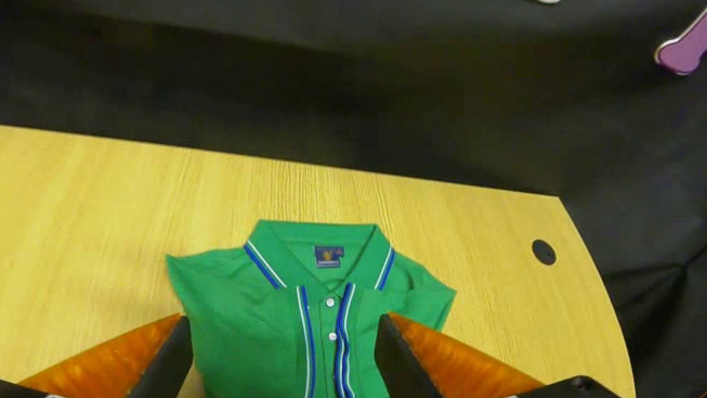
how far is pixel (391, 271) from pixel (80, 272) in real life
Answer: Around 32.7 centimeters.
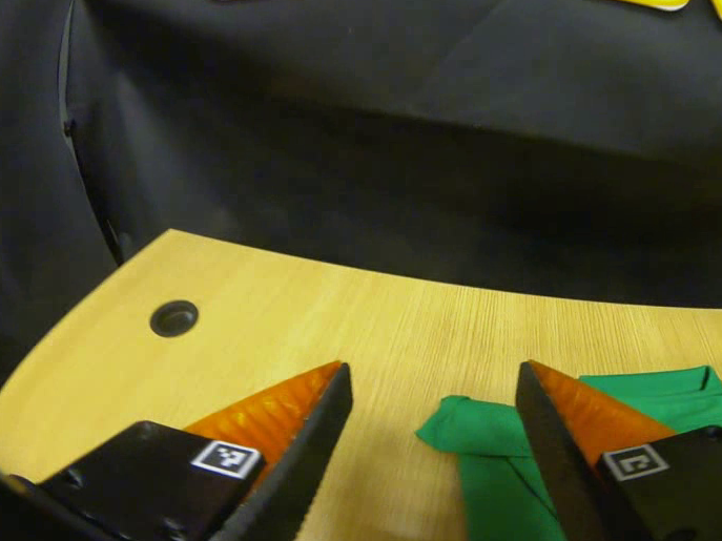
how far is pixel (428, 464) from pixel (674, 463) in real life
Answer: Around 19.9 centimeters.
